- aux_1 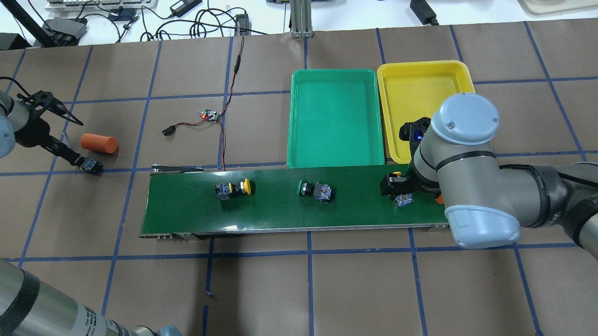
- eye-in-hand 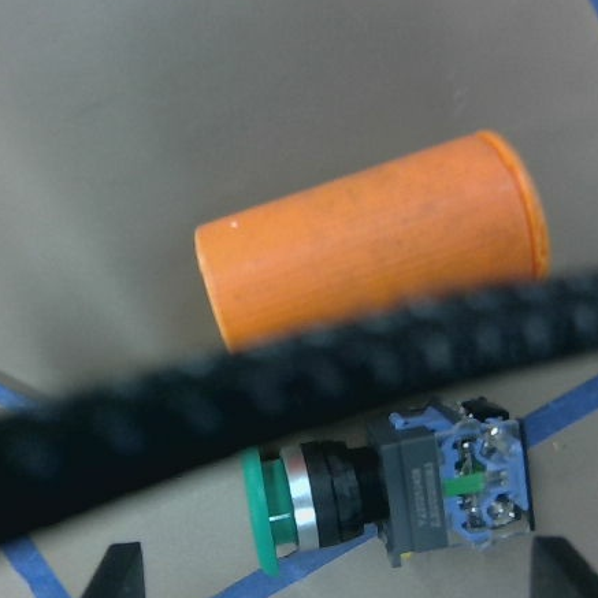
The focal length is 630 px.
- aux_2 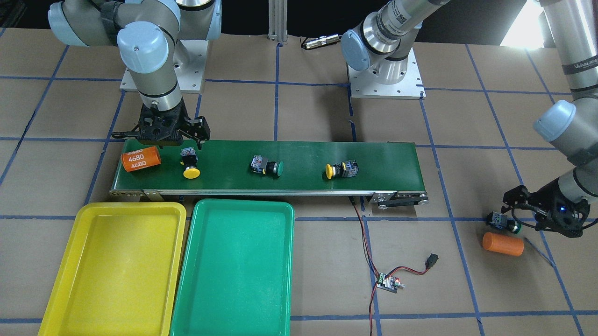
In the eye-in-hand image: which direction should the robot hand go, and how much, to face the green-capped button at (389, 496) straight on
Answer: 0.016 metres right, 0.011 metres up
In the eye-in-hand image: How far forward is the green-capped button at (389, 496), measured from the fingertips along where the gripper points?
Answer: 0.012 metres
